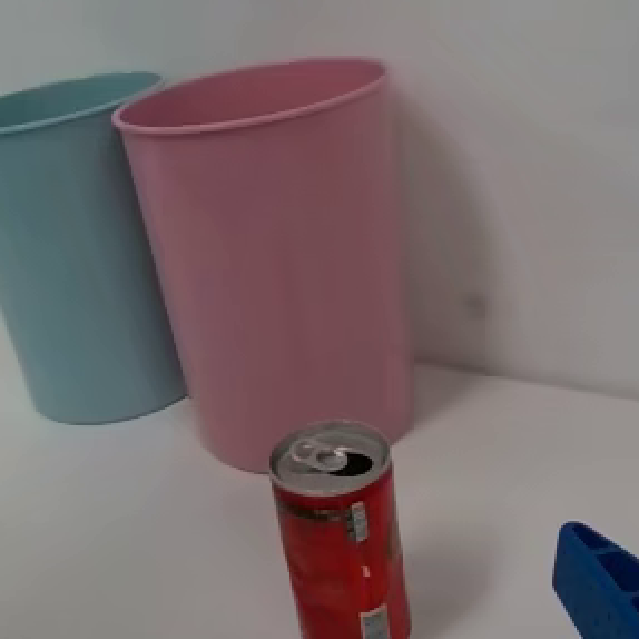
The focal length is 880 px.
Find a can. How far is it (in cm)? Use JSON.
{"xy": [339, 548], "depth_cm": 36.1}
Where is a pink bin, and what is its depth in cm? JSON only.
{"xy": [274, 263], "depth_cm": 48.3}
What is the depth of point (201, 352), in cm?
53.0
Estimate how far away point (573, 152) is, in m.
0.510
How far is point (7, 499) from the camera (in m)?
0.570
